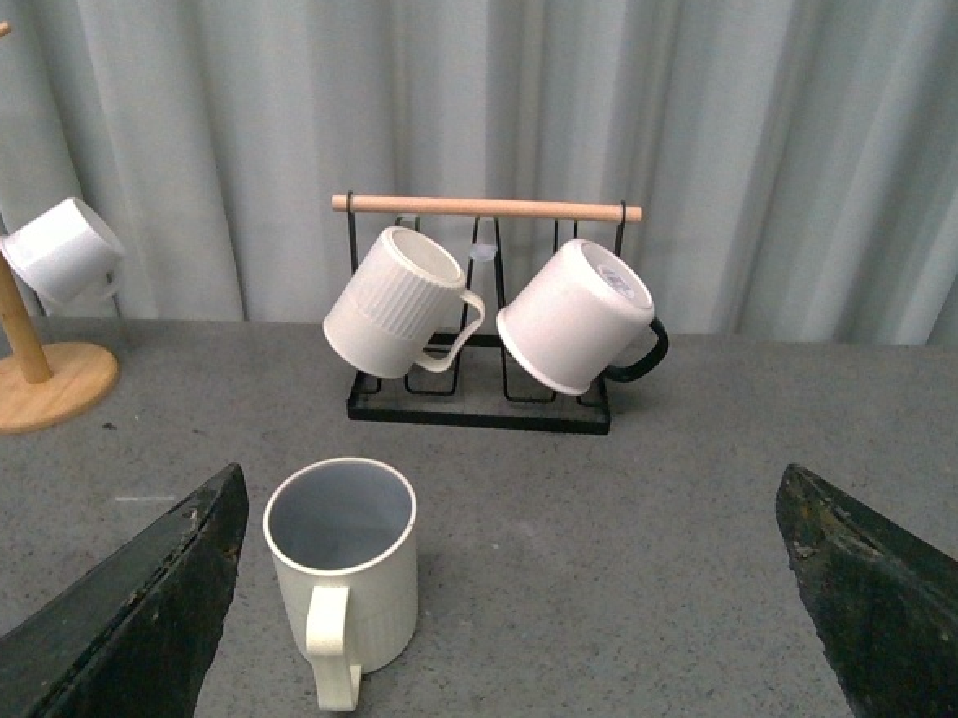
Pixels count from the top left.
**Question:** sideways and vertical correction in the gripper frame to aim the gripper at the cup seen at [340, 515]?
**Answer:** left: 2.9 inches, then down: 8.8 inches

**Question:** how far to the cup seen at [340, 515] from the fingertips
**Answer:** 12.4 inches

